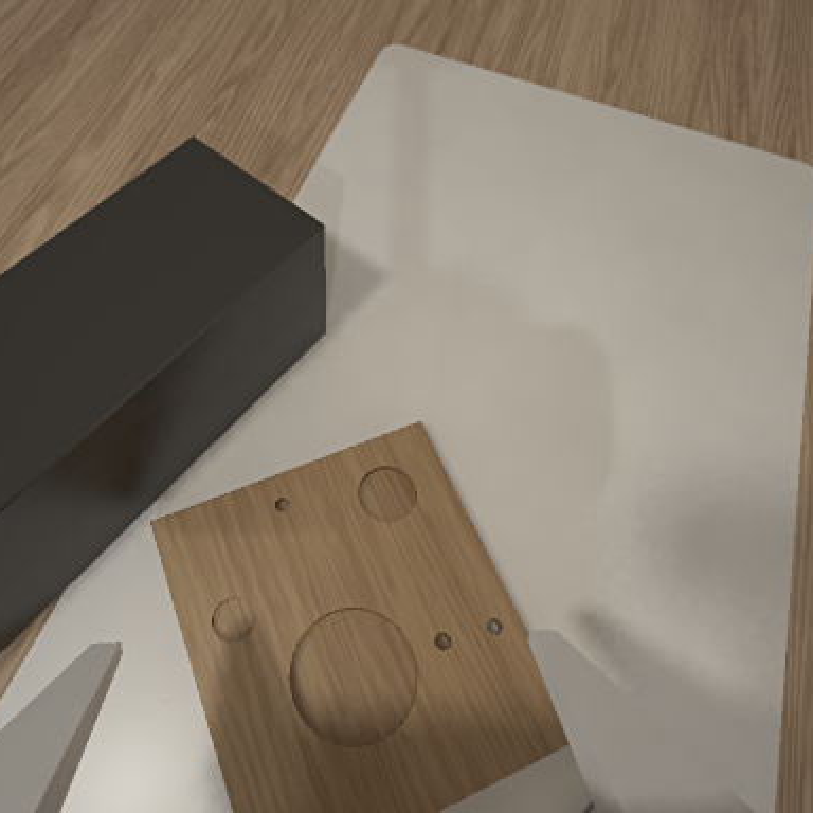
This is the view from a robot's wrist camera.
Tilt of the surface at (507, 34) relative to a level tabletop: 0°
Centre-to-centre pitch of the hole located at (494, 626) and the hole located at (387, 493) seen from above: 7 centimetres
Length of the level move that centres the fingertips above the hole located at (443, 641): 4 centimetres
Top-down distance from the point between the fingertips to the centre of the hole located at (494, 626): 6 centimetres
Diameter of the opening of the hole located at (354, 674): 5 centimetres
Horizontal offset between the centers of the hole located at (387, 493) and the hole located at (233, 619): 8 centimetres
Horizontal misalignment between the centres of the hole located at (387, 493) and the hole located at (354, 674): 7 centimetres
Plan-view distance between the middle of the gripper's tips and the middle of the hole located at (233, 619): 4 centimetres
